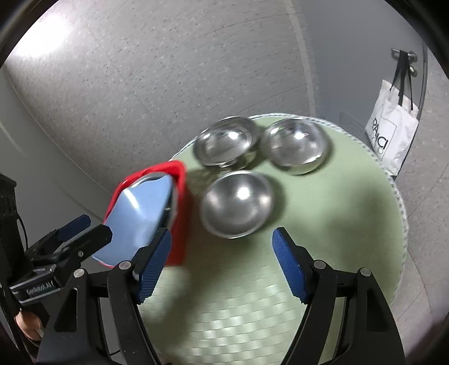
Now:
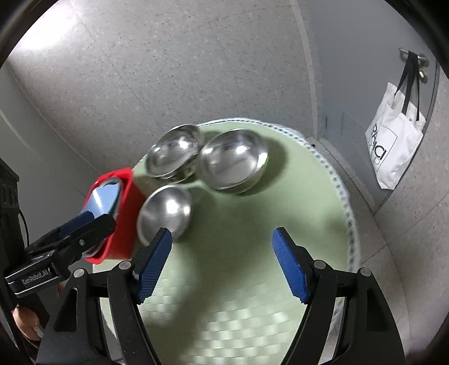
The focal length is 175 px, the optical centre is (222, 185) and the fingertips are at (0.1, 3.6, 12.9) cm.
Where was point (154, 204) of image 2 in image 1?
[221, 192]
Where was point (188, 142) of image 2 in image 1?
[238, 132]
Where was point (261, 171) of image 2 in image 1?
[322, 154]
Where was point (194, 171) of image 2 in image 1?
[254, 158]
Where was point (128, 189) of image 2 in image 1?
[183, 180]
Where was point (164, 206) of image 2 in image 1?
[234, 193]
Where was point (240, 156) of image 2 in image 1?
[300, 141]
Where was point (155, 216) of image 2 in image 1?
[223, 204]
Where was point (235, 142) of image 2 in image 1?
[293, 129]
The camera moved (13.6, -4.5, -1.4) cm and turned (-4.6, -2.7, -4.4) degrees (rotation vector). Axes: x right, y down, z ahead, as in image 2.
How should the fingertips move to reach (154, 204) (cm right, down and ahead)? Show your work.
In image 1: (221, 192)
Lens distortion: small
With the camera's turn undone = (221, 192) rotated by (4.6, 2.7, 4.4) degrees = (229, 178)
Shift in x = 229 - 154 = 75 px
Pixels from centre = 229 - 222 = 7 px
Depth = (focal length · move right - pixels from centre · move ahead) / shift = (175 · 13.6 - 7 · (-1.4)) / 75 = (2380 - (-9.8)) / 75 = 2389.8 / 75 = 31.9 cm
Right of the camera ≈ -13.2 cm
Down from the camera ≈ 3.7 cm
Offset = (right, down, depth) - fingertips = (-13.2, 3.7, 31.9) - (0.1, 3.6, 12.9) = (-13.3, 0.1, 19.0) cm
If I closed now, would that point be between the fingertips? no
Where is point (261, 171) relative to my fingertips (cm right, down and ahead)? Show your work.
In image 1: (322, 154)
Lens distortion: too large to triangulate
Depth ≈ 26.8 cm
Right of the camera = (x - centre x) · depth / focal length = (261 - 222) · 26.8 / 175 = 6.0 cm
Down from the camera = (y - centre y) · depth / focal length = (171 - 185) · 26.8 / 175 = -2.1 cm
Offset = (right, down, depth) - fingertips = (6.0, -2.1, 26.8) - (0.1, 3.6, 12.9) = (5.9, -5.7, 13.9) cm
If I closed now, would that point be between the fingertips? no
